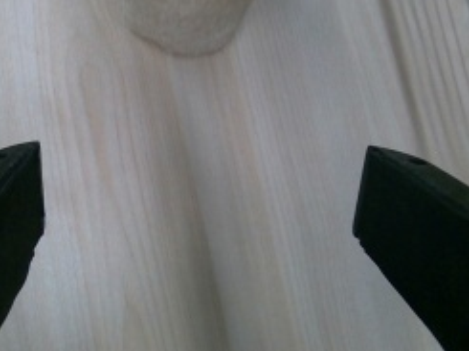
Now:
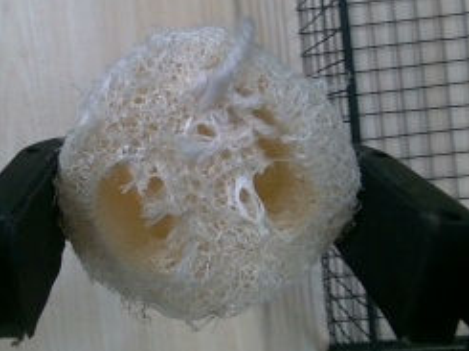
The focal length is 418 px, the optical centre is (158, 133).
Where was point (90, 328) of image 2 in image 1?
[181, 198]
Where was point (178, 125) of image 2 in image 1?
out of view
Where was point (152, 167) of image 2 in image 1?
out of view
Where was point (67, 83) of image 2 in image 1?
out of view
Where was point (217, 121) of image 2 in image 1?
out of view
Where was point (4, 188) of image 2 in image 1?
on the gripper
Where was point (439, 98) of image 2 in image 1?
out of view
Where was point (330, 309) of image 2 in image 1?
out of view
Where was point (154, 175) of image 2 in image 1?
out of view
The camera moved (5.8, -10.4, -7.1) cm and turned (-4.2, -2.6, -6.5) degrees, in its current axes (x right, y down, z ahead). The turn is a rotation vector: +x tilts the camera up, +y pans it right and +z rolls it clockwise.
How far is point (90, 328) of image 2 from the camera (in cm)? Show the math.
Same point in image 1: (181, 198)
Lens distortion: small
With the camera's turn undone = (181, 198) rotated by (4.2, 2.6, 6.5) degrees = (194, 170)
Parallax in y = 170 - 328 = -158 px
Pixels from centre = 170 - 133 = 37 px
Depth = (focal length * move down - pixels from centre * move ahead) / parallax = (418 * (-10.4) - 37 * (-7.1)) / (-158) = (-4347.2 - (-262.7)) / (-158) = -4084.5 / (-158) = 25.9 cm
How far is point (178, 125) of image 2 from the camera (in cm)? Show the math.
Same point in image 1: out of view, so can't triangulate
Estimated depth ~ 6.7 cm
